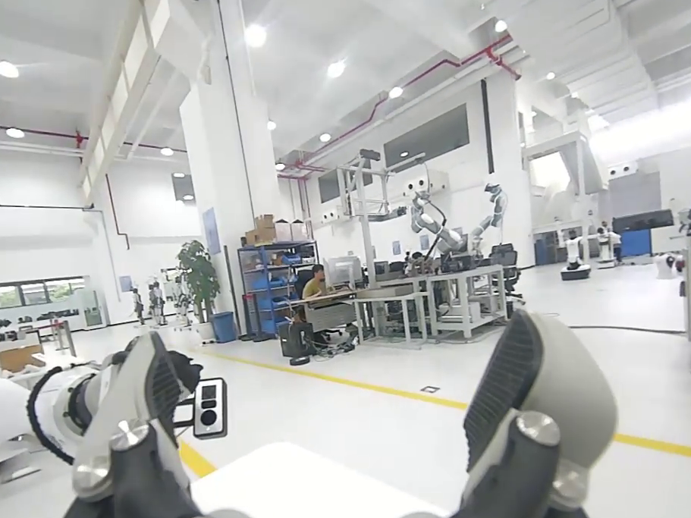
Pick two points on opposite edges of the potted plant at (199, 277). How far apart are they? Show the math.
True span: about 120.4 cm
Endpoints: (188, 243), (212, 312)
Span in pixels = sqrt((212 - 188)^2 + (312 - 243)^2) = 73 px
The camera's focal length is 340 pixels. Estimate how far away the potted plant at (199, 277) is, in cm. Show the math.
Distance = focal length * true span / span in pixels = 340 * 120.4 / 73 = 560.8 cm
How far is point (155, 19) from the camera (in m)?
4.16
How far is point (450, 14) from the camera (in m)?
4.73
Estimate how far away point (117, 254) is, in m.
6.77
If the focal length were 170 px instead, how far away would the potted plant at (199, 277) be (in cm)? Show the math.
Distance = focal length * true span / span in pixels = 170 * 120.4 / 73 = 280.4 cm
